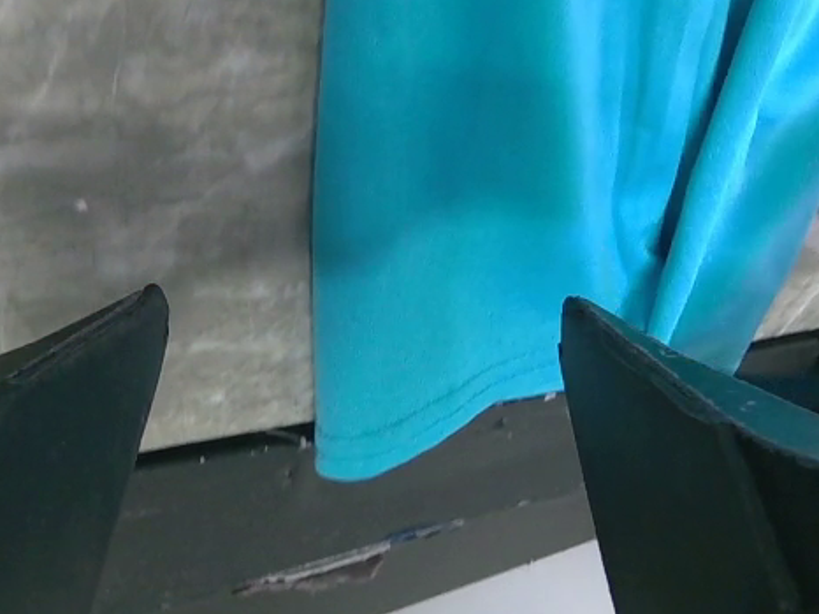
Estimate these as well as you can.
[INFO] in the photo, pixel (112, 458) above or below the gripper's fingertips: below
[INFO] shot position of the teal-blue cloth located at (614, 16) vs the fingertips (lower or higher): higher
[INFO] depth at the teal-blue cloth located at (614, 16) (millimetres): 181
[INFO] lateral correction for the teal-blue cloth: right
